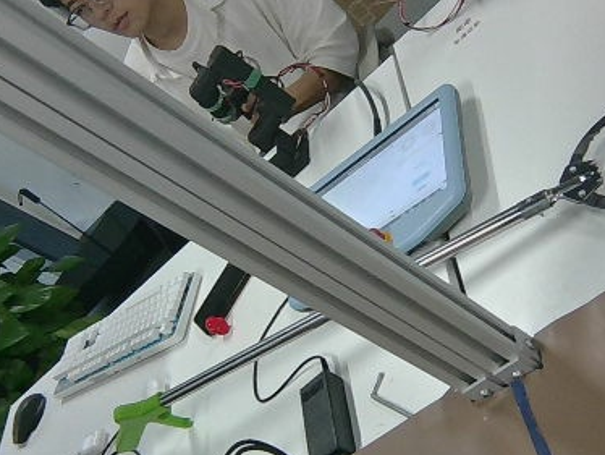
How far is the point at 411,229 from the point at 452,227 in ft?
0.149

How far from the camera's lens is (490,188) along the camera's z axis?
82.5cm

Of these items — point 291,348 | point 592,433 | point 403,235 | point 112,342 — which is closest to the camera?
point 592,433

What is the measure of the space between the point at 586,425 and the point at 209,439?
619mm

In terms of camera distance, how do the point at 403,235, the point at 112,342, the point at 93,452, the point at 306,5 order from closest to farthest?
the point at 403,235
the point at 93,452
the point at 112,342
the point at 306,5

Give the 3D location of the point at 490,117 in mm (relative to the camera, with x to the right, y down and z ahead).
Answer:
(225, -132, 887)

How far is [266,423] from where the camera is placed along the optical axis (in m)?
0.934

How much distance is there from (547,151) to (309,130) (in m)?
0.525

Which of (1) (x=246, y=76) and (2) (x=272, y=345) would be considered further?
(1) (x=246, y=76)

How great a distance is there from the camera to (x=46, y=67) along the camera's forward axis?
37.8cm

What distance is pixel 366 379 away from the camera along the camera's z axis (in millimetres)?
826

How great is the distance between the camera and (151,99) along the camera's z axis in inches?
15.92

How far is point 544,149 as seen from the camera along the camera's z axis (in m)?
0.788

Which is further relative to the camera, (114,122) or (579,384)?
(579,384)

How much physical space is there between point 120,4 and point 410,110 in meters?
0.662

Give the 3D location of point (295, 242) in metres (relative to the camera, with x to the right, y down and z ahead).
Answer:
(-0.004, 0.009, 0.461)

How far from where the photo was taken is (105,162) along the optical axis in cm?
41.8

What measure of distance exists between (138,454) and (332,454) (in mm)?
473

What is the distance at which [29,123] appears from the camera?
1.310 feet

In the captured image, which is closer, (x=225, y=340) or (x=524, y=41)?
(x=524, y=41)

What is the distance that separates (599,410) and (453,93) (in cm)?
50.2

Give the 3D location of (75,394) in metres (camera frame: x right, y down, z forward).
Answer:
(-0.427, 0.315, 1.454)

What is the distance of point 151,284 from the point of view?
144.0cm
